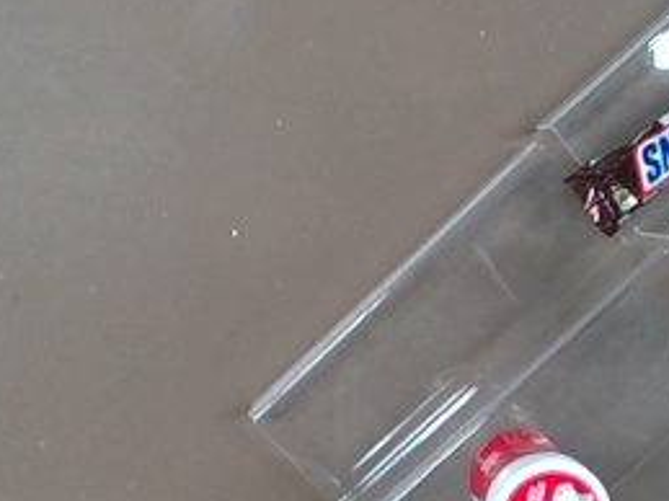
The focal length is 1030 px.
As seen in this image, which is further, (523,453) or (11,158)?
(11,158)

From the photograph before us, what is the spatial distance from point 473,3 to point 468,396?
221 mm

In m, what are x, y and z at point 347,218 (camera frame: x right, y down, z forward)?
(0.007, -0.018, 0.598)

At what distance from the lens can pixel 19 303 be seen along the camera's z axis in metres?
0.603

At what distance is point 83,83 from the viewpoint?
0.598 m

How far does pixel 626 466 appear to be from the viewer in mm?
594

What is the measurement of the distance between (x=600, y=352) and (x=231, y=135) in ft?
0.811

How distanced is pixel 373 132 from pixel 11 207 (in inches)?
8.41

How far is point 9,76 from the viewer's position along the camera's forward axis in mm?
599

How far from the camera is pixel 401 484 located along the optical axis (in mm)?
580

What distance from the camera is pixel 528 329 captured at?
59.2 cm

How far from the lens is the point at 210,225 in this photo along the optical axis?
0.599m

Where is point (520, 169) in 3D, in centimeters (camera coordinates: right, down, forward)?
(10.5, -4.5, 58.7)

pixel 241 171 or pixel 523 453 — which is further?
pixel 241 171

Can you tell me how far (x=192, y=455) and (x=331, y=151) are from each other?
19.7cm

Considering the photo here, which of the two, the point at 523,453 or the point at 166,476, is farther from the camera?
the point at 166,476

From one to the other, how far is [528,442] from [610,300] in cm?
17.6

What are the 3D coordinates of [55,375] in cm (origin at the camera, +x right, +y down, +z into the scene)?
(-16.6, 7.4, 60.4)

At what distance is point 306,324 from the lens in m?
0.600

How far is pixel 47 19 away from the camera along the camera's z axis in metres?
0.598

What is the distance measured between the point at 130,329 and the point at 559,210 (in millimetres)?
258
